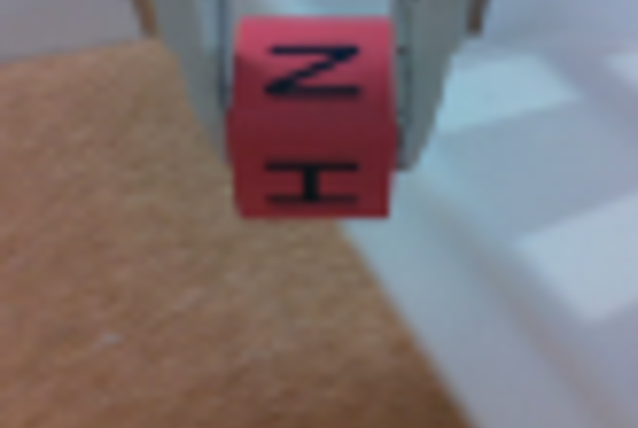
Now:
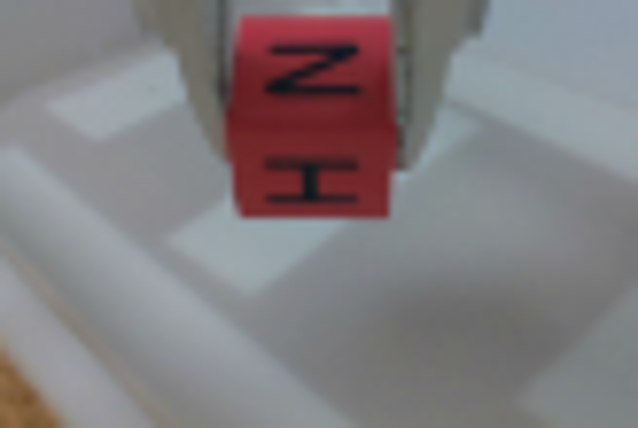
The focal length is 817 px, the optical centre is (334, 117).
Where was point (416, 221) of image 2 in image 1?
out of view
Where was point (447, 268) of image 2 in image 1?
out of view
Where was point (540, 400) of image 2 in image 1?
out of view
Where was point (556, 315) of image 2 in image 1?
out of view
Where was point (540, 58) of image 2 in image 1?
out of view
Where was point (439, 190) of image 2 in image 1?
out of view
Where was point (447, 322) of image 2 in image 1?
out of view
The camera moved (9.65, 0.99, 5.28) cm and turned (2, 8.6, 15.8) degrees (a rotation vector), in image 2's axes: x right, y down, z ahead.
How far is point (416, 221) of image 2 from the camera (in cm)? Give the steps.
In image 1: out of view, so can't triangulate
Estimated depth ≈ 31.9 cm
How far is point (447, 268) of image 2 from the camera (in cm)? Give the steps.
In image 1: out of view, so can't triangulate
Estimated depth ≈ 29.7 cm
